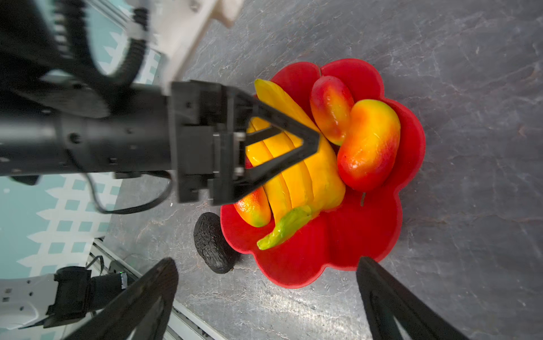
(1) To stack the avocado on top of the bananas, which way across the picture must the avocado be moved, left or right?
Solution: right
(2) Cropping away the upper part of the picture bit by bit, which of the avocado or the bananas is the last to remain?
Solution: the avocado
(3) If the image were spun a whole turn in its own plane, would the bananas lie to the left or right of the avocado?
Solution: right
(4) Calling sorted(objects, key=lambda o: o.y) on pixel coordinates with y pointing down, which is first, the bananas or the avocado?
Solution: the bananas
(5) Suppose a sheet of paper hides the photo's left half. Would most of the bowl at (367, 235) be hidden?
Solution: no
